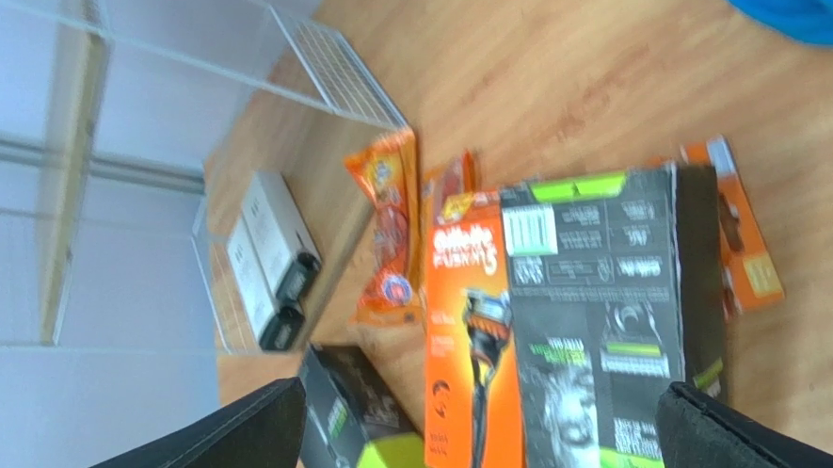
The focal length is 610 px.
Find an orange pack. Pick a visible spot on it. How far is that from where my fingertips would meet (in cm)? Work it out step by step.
Where the fingertips would meet: at (477, 385), depth: about 14.9 cm
Orange pack: at (740, 247), depth: about 32.3 cm
Ahead = object depth - fingertip depth = 32.3 - 14.9 = 17.4 cm
Right of the fingertips: about 14.0 cm
Down from the fingertips: about -5.4 cm
Total distance = sqrt(ahead^2 + right^2 + down^2) = sqrt(17.4^2 + 14.0^2 + (-5.4)^2) = 23.0 cm
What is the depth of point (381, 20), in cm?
60.3
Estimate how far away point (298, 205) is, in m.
0.711
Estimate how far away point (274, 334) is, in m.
0.664
